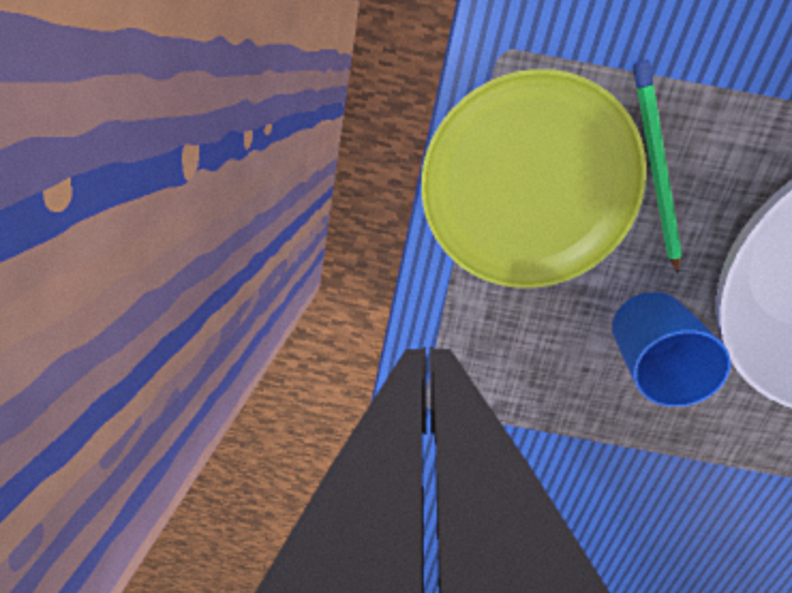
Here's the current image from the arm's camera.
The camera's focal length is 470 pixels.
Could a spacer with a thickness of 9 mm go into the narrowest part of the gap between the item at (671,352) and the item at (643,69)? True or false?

true

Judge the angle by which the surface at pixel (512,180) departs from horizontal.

0°

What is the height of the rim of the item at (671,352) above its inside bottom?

51 mm

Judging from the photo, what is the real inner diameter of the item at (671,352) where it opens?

51 mm

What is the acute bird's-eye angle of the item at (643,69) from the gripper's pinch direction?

71°

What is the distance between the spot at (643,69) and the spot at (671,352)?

189 mm

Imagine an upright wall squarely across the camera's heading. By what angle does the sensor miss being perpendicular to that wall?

28°

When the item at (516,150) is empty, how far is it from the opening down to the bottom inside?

9 mm

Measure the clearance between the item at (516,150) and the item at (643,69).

6 mm

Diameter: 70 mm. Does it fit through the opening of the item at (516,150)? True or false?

true

